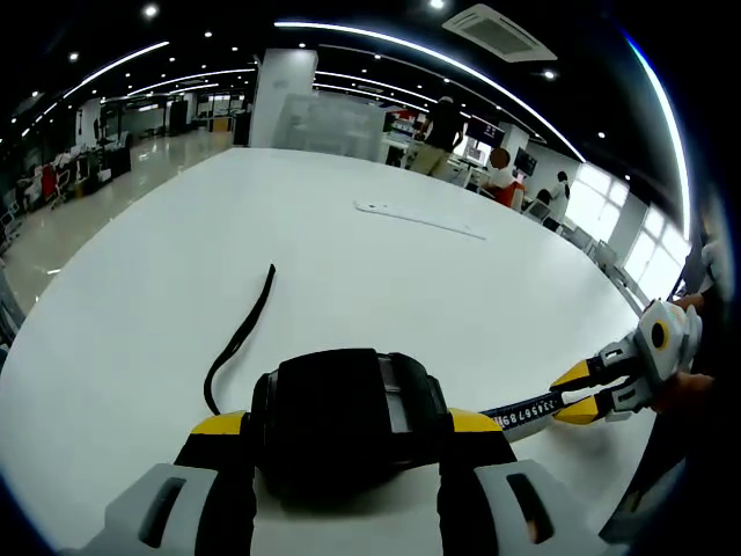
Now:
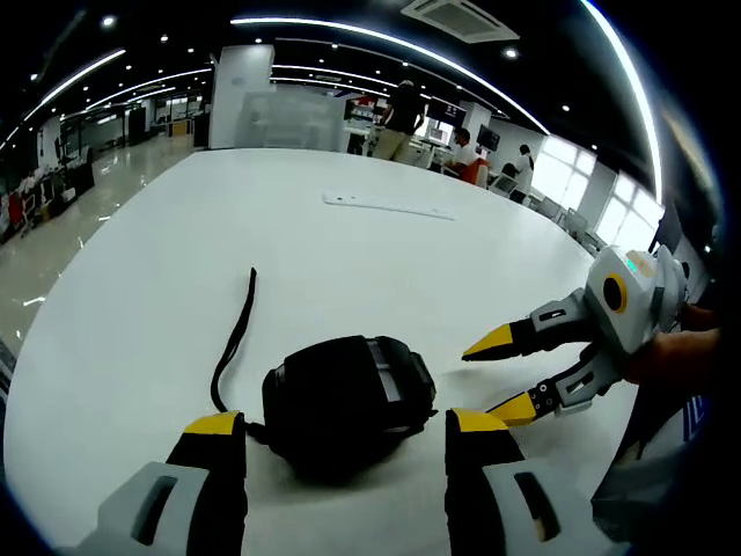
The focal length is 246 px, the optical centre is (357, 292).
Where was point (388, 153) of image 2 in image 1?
[426, 169]
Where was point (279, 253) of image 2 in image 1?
[302, 253]
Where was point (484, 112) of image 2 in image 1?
[522, 135]
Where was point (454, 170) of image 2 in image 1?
[490, 192]
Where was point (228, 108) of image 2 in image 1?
[269, 109]
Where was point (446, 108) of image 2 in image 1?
[485, 128]
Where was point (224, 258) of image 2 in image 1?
[244, 252]
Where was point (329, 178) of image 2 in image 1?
[363, 187]
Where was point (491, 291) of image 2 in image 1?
[517, 316]
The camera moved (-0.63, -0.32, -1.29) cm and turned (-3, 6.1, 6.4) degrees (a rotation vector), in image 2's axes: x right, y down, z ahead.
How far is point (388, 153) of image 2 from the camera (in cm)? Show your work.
In image 1: (426, 169)
Lens distortion: too large to triangulate
Depth by eye ~ 274.2 cm
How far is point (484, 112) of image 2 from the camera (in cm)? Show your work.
In image 1: (522, 135)
Lens distortion: too large to triangulate
Depth by eye ~ 435.4 cm
